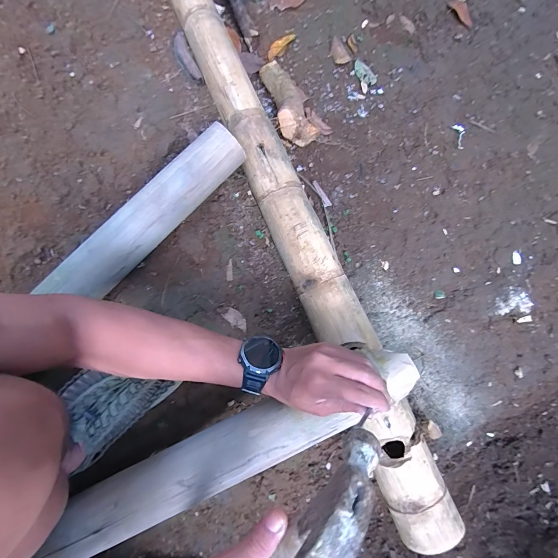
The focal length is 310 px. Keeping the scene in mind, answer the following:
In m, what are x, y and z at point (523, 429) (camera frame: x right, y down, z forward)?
(0.524, 0.324, 0.664)

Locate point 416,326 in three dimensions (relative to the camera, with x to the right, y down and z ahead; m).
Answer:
(0.266, 0.092, 0.600)

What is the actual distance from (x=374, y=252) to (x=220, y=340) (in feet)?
1.34

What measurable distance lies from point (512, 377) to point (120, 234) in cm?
73.4

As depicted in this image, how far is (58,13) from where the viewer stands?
22.23 inches

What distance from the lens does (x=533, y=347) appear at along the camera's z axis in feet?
1.97

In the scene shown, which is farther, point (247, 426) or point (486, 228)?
point (486, 228)

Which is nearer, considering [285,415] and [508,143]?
[285,415]

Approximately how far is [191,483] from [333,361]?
22.6 centimetres

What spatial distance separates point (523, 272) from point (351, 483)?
63.1 cm

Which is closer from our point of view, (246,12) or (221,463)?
(221,463)

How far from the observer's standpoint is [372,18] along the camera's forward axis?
2.380 ft

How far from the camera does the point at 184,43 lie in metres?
0.57

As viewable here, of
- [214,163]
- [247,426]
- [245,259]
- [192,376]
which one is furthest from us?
[245,259]

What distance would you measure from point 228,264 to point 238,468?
293 mm

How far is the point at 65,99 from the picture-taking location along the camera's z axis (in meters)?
0.55

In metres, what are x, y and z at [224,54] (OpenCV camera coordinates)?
(-0.094, -0.388, 0.536)

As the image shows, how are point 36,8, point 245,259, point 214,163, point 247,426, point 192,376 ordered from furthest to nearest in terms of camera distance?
point 36,8
point 245,259
point 214,163
point 247,426
point 192,376

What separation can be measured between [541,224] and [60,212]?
0.93 metres

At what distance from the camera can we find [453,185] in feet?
2.16

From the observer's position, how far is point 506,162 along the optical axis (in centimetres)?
66.8

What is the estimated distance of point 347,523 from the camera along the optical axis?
0.18 metres

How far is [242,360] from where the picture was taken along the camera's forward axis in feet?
1.11
